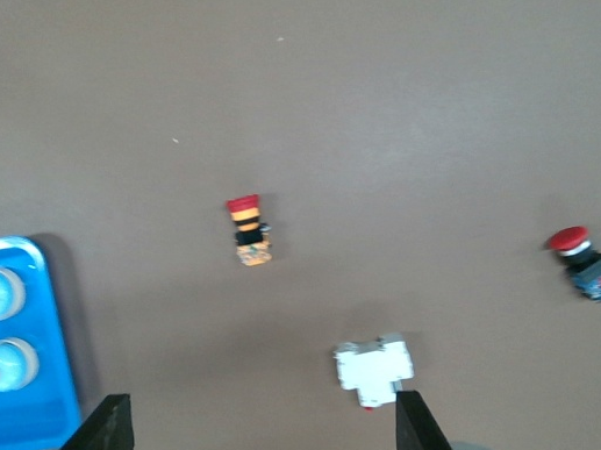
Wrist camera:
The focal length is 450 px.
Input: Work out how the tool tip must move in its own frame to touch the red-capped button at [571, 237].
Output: 0.308 m to the right / 0.023 m up / 0.310 m forward
